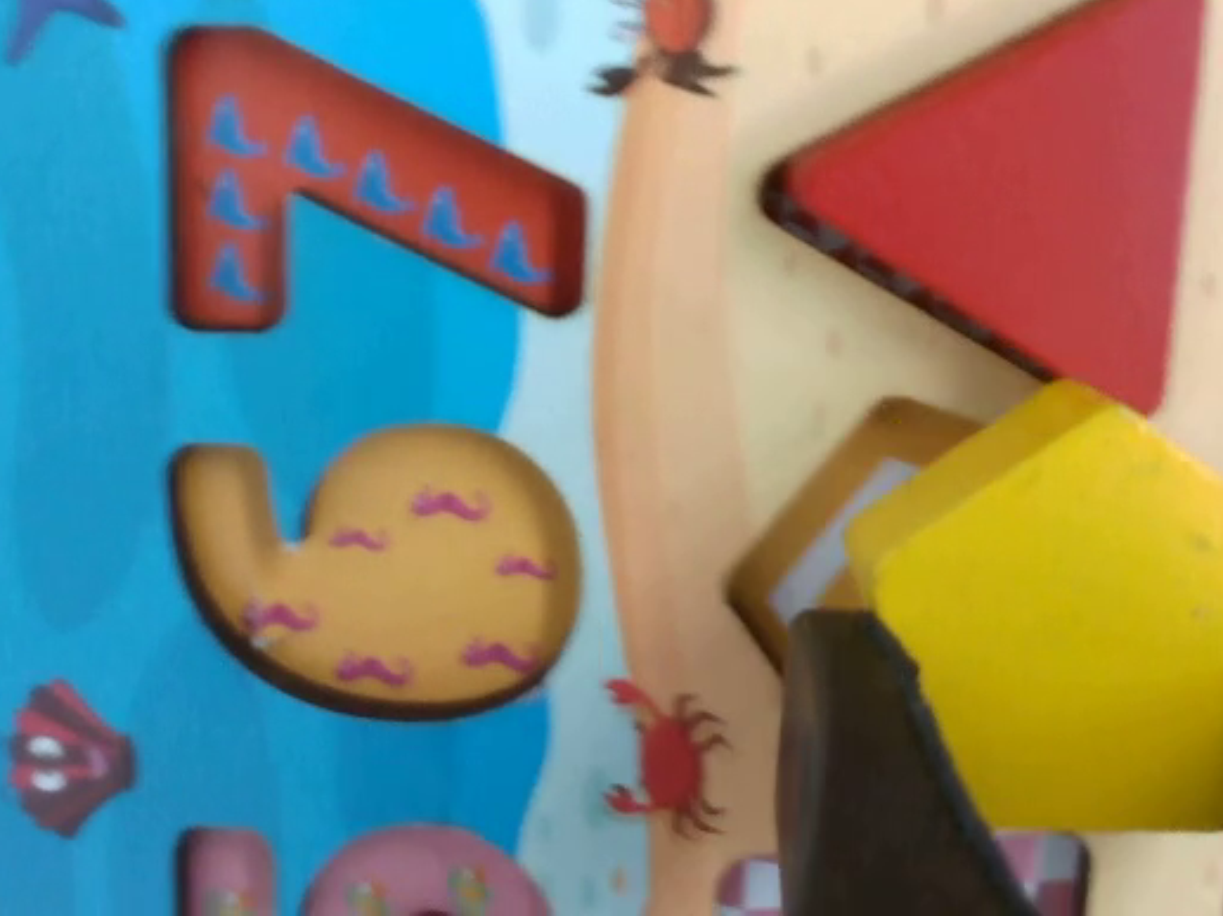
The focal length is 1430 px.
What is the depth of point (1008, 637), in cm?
11.2
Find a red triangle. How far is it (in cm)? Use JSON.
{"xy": [1042, 207], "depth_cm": 12.0}
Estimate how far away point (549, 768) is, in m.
0.136
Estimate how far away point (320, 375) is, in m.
0.132
